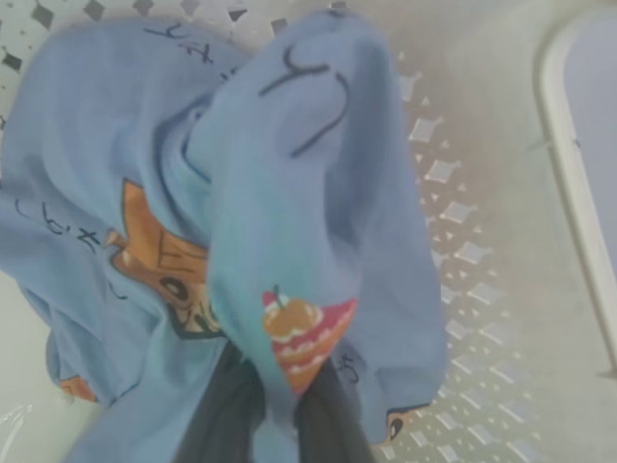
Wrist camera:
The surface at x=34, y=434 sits 16.3 cm from the camera.
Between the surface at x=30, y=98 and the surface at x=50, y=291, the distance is 6.0 cm.
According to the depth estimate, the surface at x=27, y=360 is 16.6 cm from the camera.
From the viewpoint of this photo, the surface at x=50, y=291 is 12.5 cm away.
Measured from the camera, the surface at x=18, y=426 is 16.1 cm away.
